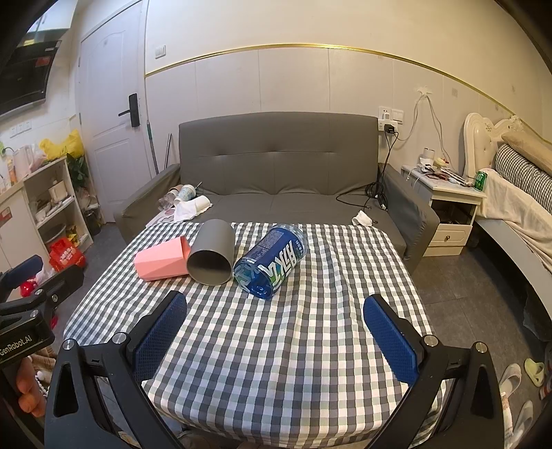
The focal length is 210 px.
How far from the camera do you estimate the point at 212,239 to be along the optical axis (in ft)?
1.016

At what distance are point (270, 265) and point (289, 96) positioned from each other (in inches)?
43.12

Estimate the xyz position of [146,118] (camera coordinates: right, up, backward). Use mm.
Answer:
(-896, 784, -1121)

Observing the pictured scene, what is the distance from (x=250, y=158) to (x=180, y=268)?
36.07 inches

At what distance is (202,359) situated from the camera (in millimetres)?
209

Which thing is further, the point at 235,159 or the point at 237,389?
the point at 235,159

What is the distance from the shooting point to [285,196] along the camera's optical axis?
1.104 meters

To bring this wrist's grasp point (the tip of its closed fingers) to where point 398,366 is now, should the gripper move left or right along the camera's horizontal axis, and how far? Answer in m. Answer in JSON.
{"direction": "right", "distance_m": 0.048}

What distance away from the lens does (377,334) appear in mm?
85

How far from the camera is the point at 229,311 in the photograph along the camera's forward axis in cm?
27.4

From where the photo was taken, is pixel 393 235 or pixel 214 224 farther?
pixel 393 235

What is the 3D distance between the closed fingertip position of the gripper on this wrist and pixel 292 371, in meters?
0.136

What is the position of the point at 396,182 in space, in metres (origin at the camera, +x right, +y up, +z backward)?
(0.578, 0.238, -0.882)

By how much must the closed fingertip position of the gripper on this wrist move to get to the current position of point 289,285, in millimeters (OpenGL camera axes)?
(20, -43, -184)

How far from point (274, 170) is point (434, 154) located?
108.1cm

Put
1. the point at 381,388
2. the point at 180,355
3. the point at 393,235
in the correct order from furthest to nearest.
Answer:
1. the point at 393,235
2. the point at 180,355
3. the point at 381,388

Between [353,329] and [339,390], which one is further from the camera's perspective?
[353,329]

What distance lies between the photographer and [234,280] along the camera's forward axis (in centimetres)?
32.5

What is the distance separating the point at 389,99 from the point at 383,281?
116.7cm

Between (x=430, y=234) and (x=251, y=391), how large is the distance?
2.621ft

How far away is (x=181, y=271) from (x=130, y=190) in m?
1.587

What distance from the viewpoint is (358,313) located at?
259 mm

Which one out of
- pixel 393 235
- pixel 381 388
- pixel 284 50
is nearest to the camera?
pixel 381 388

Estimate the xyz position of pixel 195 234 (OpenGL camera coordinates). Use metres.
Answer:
(-0.176, -0.005, -0.446)

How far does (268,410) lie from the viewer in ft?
0.514

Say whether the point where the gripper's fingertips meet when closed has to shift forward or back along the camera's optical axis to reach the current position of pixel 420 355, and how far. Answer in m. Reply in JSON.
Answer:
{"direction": "back", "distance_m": 0.075}

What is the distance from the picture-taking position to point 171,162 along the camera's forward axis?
128.8 centimetres
